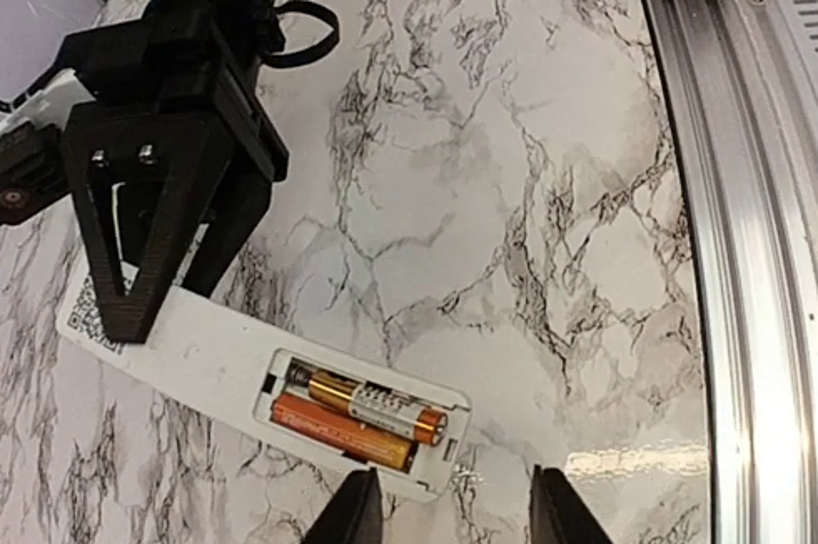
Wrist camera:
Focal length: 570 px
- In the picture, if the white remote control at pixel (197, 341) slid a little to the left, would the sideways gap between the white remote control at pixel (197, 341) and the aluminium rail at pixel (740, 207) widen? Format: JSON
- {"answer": "yes"}
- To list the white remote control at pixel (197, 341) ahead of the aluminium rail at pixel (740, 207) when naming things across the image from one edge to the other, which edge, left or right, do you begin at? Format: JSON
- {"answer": "left"}
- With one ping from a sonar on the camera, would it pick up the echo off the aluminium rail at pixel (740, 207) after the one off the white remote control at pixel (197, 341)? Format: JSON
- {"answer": "yes"}
